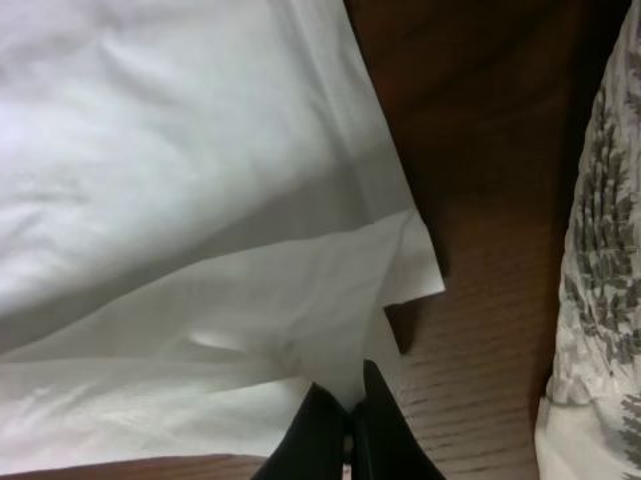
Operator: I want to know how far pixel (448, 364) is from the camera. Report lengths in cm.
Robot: 18.0
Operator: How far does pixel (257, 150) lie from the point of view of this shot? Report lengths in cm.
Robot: 19.1
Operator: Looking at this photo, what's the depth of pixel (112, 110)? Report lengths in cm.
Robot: 20.5
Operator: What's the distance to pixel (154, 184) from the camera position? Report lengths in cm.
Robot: 20.7
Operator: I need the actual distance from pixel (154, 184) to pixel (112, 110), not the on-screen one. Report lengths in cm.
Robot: 3.9
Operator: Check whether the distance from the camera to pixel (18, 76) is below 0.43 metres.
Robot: Yep.
